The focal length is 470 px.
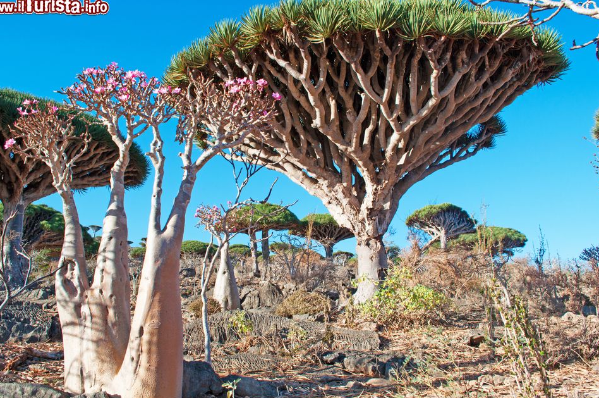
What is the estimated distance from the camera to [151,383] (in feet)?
10.9

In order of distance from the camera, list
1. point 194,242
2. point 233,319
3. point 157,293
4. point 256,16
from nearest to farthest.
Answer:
point 157,293, point 233,319, point 256,16, point 194,242

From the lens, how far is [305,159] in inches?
332

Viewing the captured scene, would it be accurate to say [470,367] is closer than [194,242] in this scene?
Yes

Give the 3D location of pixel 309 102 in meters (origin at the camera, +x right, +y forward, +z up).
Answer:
(0.18, 8.17, 1.70)

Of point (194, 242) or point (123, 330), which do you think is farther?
point (194, 242)

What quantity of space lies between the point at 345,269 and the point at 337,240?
34.8ft

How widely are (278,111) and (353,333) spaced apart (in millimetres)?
4189

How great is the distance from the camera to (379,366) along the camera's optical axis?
4.69 m

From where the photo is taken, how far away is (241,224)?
1497 cm

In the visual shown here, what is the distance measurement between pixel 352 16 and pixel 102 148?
820 centimetres

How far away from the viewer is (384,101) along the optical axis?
7.46 metres

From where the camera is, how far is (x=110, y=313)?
3.79 meters

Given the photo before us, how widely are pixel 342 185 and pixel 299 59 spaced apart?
236 cm

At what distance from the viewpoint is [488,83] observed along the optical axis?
27.9 feet

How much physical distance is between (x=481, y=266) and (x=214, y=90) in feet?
17.5

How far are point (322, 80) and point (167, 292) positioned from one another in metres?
5.07

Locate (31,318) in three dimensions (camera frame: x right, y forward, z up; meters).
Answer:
(-3.48, 6.04, -1.55)

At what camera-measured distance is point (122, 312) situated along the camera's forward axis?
3.83 metres

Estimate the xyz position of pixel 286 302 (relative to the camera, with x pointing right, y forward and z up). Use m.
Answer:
(-0.21, 7.45, -1.65)

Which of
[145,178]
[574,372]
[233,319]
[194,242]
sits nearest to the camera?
[574,372]

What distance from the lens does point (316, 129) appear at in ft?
28.9
